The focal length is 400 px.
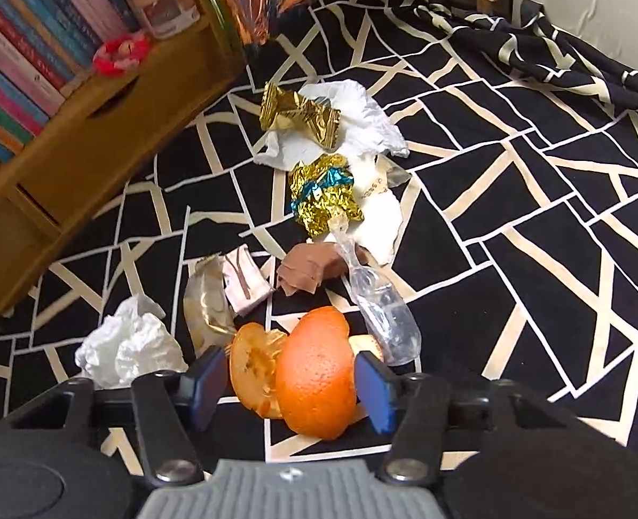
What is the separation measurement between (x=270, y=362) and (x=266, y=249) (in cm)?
8.1

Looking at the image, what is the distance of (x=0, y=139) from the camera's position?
23.1 centimetres

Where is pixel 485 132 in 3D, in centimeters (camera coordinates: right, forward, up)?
(12.5, 26.9, 9.4)

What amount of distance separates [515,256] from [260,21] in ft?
0.974

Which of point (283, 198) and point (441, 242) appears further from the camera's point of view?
point (283, 198)

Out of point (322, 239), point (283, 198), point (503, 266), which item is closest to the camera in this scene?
point (503, 266)

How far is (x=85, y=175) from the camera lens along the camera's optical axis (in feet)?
0.978

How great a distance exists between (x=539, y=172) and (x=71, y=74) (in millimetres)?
383

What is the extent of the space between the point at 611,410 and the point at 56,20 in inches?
18.61

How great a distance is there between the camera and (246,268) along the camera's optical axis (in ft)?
0.768

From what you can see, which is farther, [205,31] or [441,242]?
[205,31]

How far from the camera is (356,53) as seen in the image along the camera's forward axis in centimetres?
35.1

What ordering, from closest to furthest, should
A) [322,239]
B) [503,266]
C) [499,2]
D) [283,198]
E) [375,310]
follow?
[375,310] < [503,266] < [322,239] < [283,198] < [499,2]

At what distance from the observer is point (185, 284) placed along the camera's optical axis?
0.249 meters

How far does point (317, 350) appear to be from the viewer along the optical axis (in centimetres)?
18.7

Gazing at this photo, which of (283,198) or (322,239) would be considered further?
(283,198)

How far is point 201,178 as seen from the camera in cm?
29.5

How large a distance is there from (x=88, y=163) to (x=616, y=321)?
40.6 cm

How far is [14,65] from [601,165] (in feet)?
1.508

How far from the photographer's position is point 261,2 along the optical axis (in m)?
0.311

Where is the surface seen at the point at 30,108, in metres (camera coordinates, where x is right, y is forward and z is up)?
(-0.232, 0.243, 0.124)

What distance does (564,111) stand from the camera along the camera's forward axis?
0.887ft

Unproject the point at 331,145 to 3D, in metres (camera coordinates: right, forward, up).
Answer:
(0.010, 0.279, 0.082)
